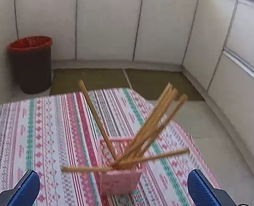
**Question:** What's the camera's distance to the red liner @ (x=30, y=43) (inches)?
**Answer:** 39.1 inches.

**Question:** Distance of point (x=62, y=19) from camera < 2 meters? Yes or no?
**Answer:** Yes.

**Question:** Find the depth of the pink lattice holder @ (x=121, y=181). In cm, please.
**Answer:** 29.9 centimeters.

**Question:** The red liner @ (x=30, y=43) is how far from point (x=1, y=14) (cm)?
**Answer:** 29.8 centimeters.

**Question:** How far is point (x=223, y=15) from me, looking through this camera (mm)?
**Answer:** 876 millimeters.

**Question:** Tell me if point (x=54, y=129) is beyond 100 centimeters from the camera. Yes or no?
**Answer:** No.

